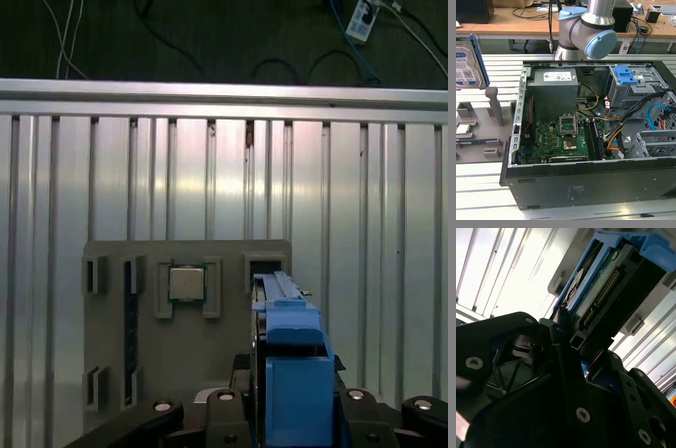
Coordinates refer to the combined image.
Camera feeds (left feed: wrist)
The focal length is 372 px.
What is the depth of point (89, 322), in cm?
36.6
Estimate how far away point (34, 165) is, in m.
0.38
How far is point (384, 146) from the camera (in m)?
0.39
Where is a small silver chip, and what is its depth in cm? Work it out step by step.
Pixel: (186, 282)
Endpoints: (169, 283), (204, 283)
Size in the image = 204 - 169 = 35 px
True size ≈ 3.3 cm
Distance = focal length * true size / size in the image = 372 * 3.3 / 35 = 35.1 cm
